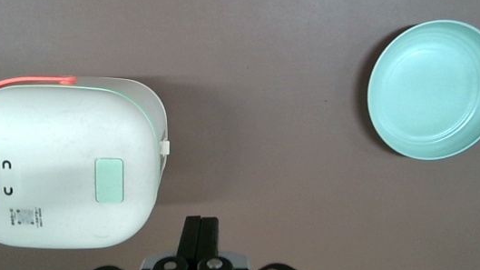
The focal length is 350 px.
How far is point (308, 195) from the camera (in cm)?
53.3
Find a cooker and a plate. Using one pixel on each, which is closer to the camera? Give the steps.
Cooker: at (59, 165), depth ≈ 31.8 cm
Plate: at (436, 89), depth ≈ 50.6 cm
Depths: 31.8 < 50.6
Closer: cooker
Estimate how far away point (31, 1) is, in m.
0.469
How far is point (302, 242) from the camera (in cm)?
54.7
